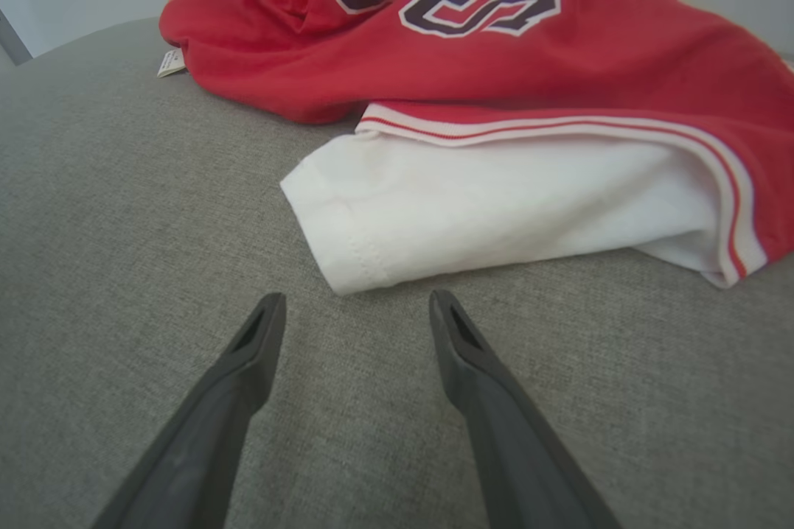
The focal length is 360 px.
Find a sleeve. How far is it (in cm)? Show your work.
Pixel: (488, 214)
Endpoints: (295, 214), (720, 205)
Apparent span = sqrt((720 - 295)^2 + (214 - 205)^2) = 425 px
Physical span: about 13.8 cm
Depth = focal length * physical span / apparent span = 360 * 13.8 / 425 = 11.7 cm
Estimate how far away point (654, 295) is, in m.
0.109
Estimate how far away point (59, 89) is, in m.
0.270
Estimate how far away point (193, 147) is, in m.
0.189
